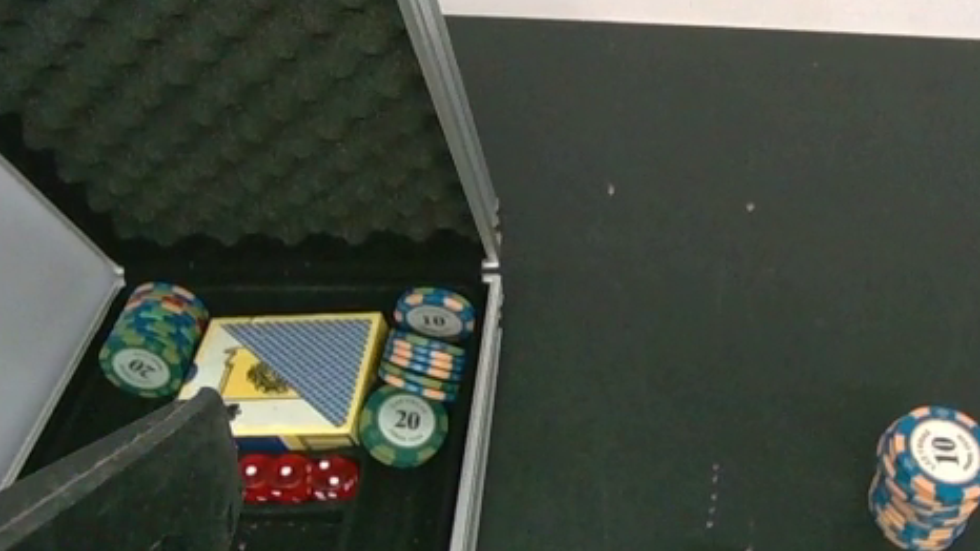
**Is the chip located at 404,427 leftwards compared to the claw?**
Yes.

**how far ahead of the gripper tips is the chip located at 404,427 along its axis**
The chip located at 404,427 is 212 millimetres ahead.

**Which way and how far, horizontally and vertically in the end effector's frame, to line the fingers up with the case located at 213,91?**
Move the gripper 166 millimetres to the left and 46 millimetres down.

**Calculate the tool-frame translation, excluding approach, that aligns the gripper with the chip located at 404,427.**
Aligning the claw with the chip located at 404,427 in the end effector's frame takes 97 millimetres to the left and 198 millimetres down.

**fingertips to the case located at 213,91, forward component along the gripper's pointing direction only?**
240 millimetres.

